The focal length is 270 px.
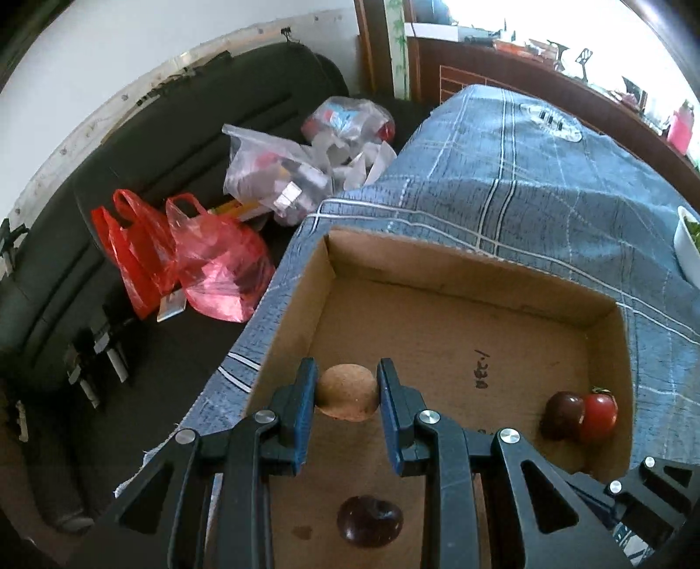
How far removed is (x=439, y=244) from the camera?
5.39 inches

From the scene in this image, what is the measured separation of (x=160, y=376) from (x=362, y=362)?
63.5cm

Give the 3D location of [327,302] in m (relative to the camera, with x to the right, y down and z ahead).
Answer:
(-0.011, 0.004, 0.159)

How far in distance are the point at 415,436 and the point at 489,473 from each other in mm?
28

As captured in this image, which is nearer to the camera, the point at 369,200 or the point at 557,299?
the point at 557,299

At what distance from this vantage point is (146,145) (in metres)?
0.541

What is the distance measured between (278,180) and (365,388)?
0.616 meters

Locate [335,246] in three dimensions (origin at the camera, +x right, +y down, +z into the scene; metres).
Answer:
(-0.007, -0.028, 0.150)

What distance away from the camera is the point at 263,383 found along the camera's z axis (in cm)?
10.7

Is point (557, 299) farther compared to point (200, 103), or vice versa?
point (200, 103)

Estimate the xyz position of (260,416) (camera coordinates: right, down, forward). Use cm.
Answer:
(-2.8, 3.9, 7.8)

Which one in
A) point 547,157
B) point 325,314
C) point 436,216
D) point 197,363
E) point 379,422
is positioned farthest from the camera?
point 197,363

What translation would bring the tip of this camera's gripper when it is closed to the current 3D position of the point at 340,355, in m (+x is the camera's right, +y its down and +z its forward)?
(-0.003, -0.003, 0.013)

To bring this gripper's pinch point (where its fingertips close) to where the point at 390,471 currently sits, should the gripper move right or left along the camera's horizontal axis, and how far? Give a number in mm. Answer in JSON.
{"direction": "right", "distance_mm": 21}

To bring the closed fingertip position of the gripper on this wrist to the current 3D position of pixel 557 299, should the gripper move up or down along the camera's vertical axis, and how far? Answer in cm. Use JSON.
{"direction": "up", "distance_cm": 3.3}

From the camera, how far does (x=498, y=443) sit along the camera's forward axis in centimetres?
6.2

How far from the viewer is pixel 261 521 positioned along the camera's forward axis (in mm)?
43

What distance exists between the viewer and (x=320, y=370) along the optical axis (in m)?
0.139

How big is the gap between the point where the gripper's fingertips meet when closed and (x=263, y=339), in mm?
67

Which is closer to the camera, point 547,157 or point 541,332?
point 541,332

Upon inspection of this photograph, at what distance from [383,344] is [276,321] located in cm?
7.5

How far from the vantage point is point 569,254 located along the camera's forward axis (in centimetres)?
16.9

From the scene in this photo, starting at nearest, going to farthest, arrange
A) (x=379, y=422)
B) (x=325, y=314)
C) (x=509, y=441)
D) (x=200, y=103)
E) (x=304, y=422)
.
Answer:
(x=509, y=441) < (x=304, y=422) < (x=379, y=422) < (x=325, y=314) < (x=200, y=103)

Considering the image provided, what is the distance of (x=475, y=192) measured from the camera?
19.5cm

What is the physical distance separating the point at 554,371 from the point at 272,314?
0.639ft

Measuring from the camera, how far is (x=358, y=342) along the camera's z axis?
14.7 cm

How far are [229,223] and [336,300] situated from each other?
500mm
